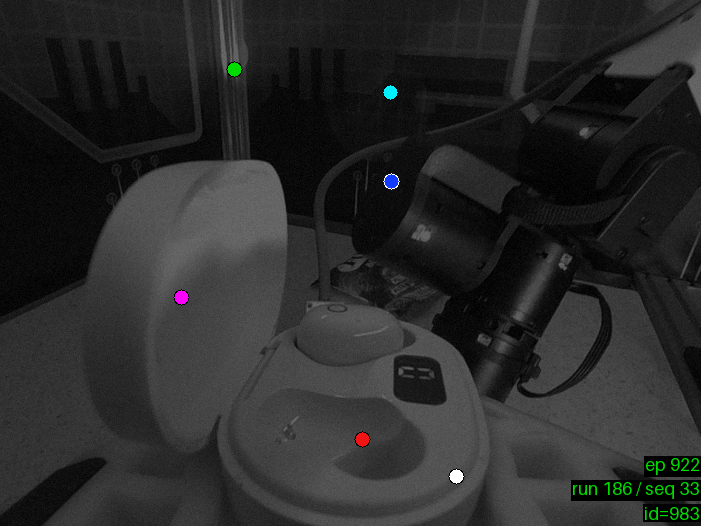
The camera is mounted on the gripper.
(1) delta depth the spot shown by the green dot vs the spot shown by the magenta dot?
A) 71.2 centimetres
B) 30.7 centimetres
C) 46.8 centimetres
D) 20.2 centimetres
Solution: A
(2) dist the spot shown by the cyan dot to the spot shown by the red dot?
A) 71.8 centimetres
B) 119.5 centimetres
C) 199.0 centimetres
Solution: A
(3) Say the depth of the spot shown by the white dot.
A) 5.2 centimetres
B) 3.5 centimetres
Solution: A
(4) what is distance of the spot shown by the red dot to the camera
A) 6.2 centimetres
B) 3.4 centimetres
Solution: A
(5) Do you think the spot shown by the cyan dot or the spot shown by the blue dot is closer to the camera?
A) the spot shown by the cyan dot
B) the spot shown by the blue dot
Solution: B
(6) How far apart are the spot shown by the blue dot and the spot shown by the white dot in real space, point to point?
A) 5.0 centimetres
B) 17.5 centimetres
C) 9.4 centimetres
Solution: B
